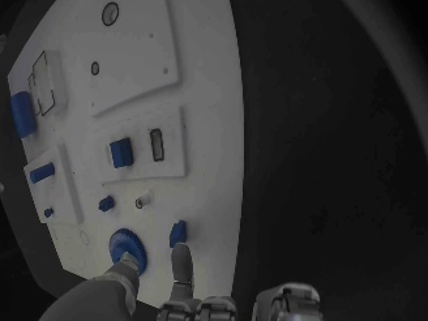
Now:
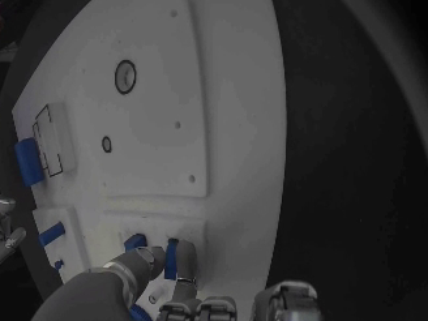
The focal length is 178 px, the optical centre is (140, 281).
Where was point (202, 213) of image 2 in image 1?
[178, 101]
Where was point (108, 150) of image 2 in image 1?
[96, 73]
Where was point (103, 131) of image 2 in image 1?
[92, 58]
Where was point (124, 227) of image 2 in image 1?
[111, 138]
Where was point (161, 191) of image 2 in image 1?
[141, 90]
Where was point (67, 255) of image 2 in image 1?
[57, 199]
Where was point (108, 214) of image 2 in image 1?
[96, 132]
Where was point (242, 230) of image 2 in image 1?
[213, 105]
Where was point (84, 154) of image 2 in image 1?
[74, 88]
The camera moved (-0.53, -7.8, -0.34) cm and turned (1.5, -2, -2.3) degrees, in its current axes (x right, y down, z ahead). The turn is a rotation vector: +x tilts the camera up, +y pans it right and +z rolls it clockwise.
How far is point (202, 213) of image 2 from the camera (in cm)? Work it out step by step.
In image 1: (178, 101)
Lens distortion: too large to triangulate
Depth ≈ 12.6 cm
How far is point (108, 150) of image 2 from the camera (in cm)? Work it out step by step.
In image 1: (96, 73)
Lens distortion: too large to triangulate
Depth ≈ 14.2 cm
